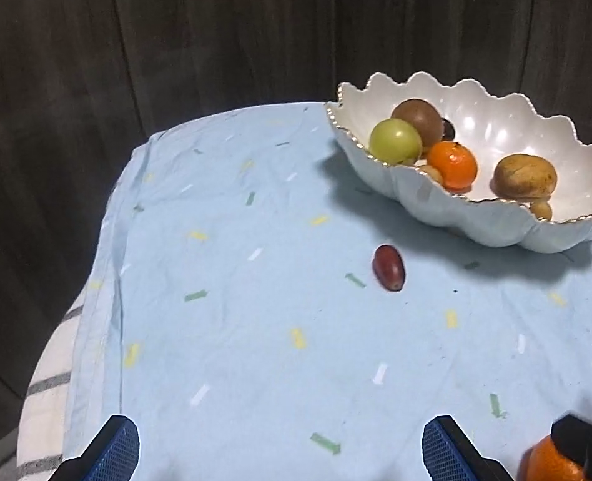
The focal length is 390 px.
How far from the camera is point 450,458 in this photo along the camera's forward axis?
0.08 metres

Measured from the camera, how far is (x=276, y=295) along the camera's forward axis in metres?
0.23

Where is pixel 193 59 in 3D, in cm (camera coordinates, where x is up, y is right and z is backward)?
(28.2, -14.9, -52.8)

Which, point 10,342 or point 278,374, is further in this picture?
point 10,342

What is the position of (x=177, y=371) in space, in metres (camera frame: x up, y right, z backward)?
(-0.069, -0.064, -0.189)

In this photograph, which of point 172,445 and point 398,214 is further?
point 398,214

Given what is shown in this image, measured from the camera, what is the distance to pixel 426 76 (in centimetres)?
40.7

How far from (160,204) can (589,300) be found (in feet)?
1.15

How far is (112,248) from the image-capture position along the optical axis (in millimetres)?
261

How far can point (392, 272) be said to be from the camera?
0.777 feet

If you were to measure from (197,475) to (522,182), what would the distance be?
0.33 m

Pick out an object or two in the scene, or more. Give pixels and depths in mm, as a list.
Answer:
- small red fruit (389, 267): 238 mm
- bowl (484, 220): 221 mm

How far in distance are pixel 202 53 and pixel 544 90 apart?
527 millimetres

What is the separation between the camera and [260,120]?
1.499ft

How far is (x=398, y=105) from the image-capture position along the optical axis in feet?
1.29

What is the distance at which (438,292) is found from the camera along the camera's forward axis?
0.24m

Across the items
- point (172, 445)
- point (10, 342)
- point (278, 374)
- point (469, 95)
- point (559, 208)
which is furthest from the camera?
point (10, 342)

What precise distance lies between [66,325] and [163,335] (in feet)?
0.25
